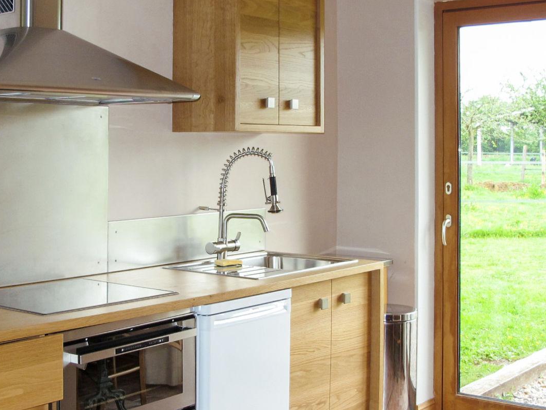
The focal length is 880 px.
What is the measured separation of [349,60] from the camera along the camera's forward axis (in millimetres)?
4822

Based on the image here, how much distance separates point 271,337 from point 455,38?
2.18m

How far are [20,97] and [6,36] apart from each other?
0.24 meters

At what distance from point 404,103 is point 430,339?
1.26m

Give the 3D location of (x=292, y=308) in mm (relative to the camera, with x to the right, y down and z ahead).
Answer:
(76, 407, 3461)

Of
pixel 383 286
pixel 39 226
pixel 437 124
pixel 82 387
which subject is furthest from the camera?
pixel 437 124

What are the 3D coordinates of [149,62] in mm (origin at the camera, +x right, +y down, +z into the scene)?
(-527, -602, 3737)

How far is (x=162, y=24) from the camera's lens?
3.80 metres

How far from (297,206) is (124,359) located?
6.71ft

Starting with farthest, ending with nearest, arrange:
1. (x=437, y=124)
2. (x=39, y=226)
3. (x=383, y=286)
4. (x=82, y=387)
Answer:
(x=437, y=124) → (x=383, y=286) → (x=39, y=226) → (x=82, y=387)

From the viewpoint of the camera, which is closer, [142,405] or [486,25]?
[142,405]

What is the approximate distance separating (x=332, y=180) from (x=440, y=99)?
2.34 feet

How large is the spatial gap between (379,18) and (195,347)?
238 centimetres

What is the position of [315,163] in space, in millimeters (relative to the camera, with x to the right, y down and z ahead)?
(227, -223, 4754)

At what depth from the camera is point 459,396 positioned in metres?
4.73

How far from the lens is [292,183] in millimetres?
4588

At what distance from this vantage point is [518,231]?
454 cm

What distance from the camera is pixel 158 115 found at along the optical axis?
377 cm

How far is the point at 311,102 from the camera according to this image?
414cm

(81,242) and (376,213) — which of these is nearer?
(81,242)

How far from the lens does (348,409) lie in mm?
3835

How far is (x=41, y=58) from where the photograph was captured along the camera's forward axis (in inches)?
106
